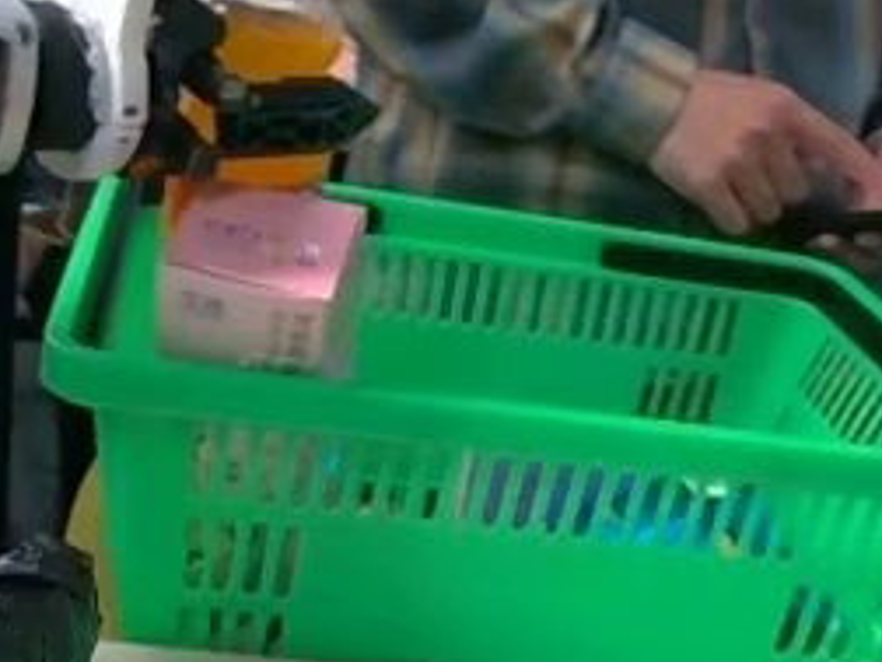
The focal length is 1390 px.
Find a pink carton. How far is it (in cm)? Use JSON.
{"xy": [267, 274], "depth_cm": 49.8}
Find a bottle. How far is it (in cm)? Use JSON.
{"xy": [253, 33], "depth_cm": 48.2}
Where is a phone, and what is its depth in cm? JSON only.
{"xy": [848, 225], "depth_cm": 84.5}
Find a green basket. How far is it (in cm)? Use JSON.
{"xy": [540, 474], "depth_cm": 54.1}
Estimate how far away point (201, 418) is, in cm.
51.2
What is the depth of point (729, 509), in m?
0.557
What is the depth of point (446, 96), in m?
0.871
